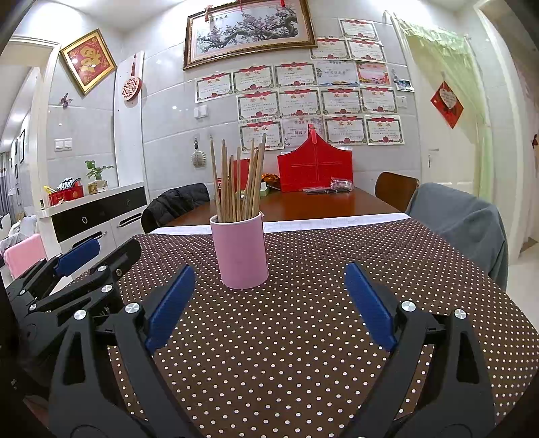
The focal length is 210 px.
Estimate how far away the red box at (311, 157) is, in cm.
114.6
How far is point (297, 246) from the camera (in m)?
0.43
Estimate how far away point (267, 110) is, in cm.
121.7
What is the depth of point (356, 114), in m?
1.15
